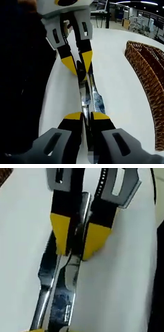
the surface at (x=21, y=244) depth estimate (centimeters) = 16.7
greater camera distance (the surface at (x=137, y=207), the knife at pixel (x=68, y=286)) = surface at (x=137, y=207)
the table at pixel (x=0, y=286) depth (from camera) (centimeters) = 14.2
